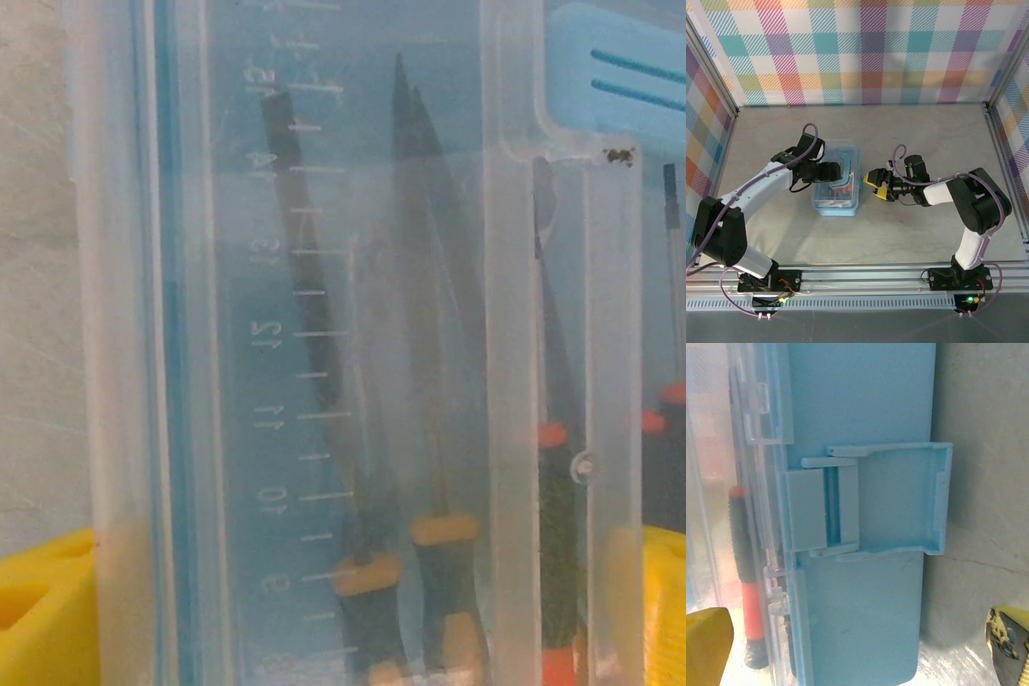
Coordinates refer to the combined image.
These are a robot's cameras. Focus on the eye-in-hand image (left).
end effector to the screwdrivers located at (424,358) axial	1.8cm
